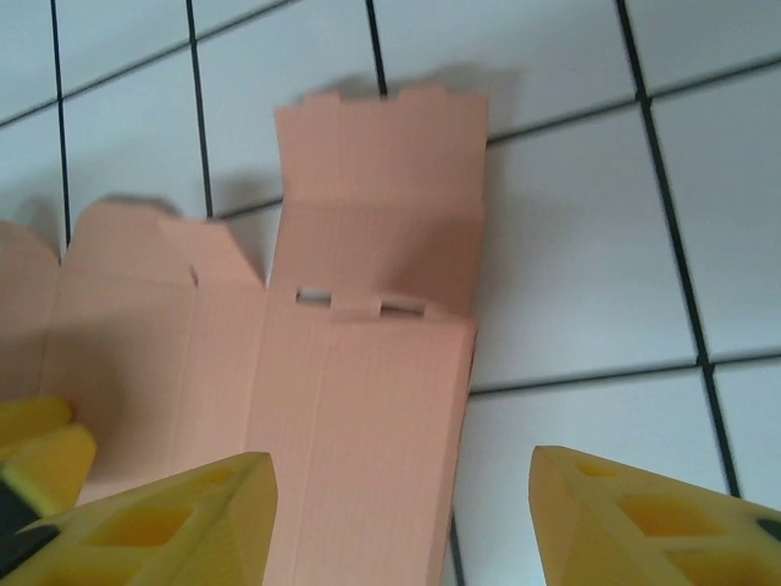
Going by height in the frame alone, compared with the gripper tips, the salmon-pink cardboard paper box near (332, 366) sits higher.
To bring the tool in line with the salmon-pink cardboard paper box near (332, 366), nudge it left.
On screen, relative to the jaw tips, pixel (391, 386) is higher.
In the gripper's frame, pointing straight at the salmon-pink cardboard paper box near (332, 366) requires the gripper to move down.
